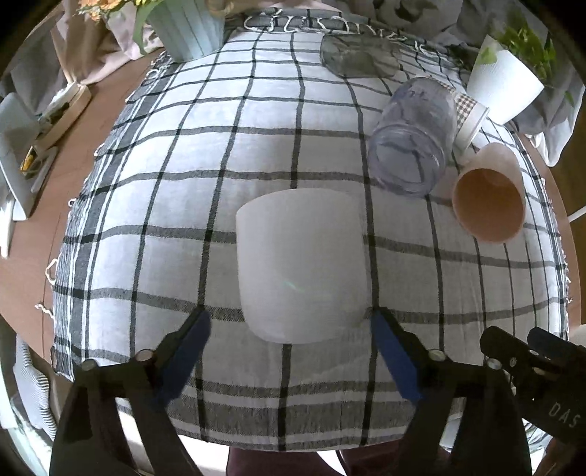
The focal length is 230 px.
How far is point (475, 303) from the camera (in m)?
0.142
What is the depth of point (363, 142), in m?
0.187
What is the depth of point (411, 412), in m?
0.118
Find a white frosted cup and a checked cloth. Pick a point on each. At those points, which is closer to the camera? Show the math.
White frosted cup: pixel (302, 263), depth ≈ 9.2 cm
Checked cloth: pixel (247, 121), depth ≈ 19.0 cm
Comparison: 9.2 < 19.0
Closer to the camera: white frosted cup
